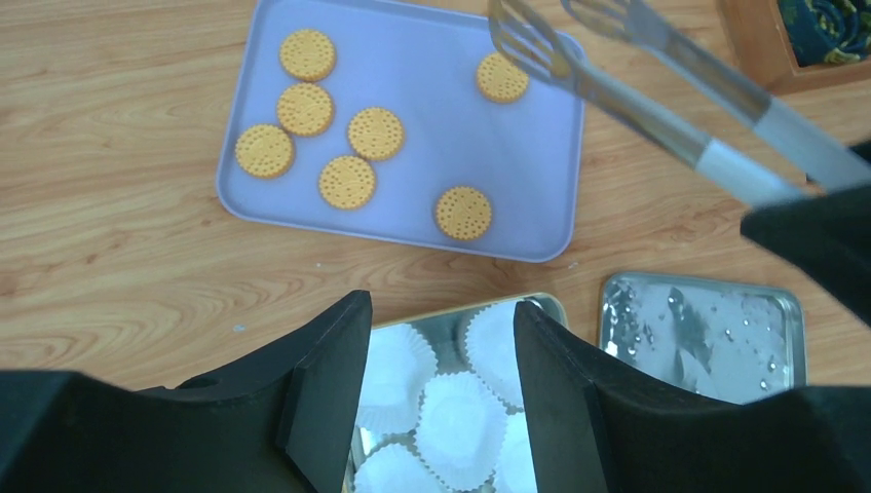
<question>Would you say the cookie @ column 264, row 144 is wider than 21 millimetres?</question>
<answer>yes</answer>
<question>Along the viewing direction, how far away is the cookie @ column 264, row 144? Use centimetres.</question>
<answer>37.9 centimetres</answer>
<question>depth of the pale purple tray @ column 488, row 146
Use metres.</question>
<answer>0.403 metres</answer>
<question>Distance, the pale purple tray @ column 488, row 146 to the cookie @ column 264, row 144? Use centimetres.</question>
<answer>19.6 centimetres</answer>
